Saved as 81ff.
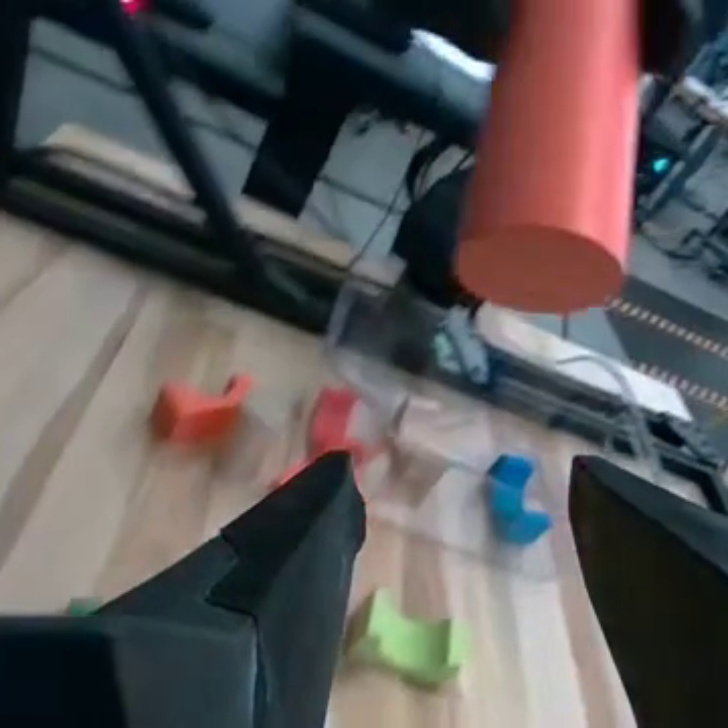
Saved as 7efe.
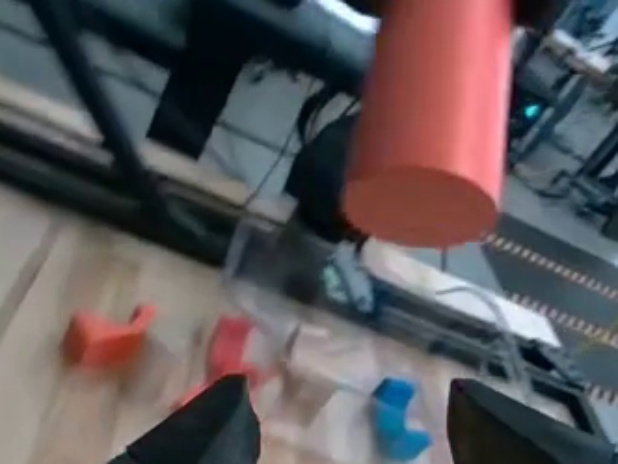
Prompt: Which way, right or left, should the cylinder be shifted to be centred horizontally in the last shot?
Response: Left

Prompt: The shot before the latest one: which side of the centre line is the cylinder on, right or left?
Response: Right

